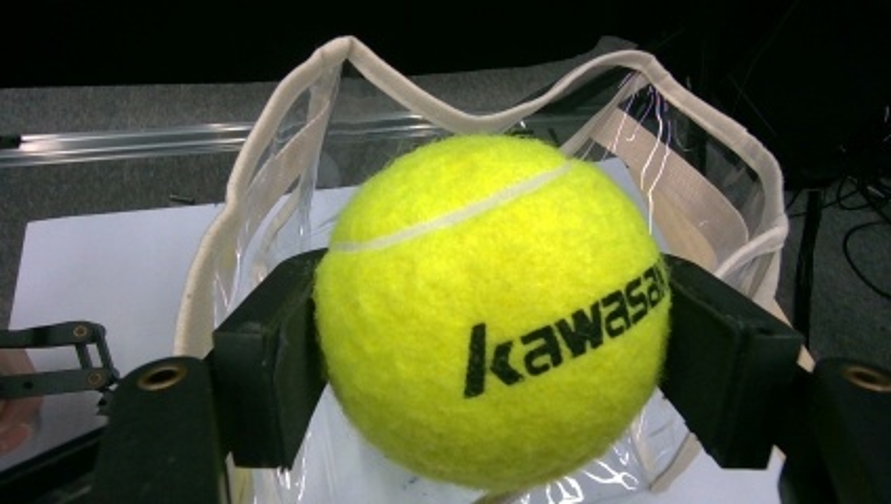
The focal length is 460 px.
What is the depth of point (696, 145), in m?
1.334
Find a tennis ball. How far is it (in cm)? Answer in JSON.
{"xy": [492, 299], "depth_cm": 6.7}
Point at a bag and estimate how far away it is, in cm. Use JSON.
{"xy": [623, 118], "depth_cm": 29.9}
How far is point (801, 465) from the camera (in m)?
0.066
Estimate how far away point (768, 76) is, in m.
1.265
